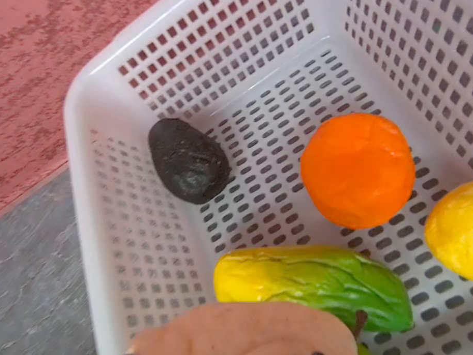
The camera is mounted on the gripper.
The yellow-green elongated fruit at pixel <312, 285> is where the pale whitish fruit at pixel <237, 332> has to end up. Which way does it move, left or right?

right

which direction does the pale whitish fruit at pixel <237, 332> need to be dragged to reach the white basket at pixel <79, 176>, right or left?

left

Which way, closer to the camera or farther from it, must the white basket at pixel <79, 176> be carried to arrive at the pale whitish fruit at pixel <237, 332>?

closer

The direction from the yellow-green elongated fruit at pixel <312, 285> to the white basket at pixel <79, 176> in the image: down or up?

up

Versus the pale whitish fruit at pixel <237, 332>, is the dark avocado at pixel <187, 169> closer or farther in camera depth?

farther

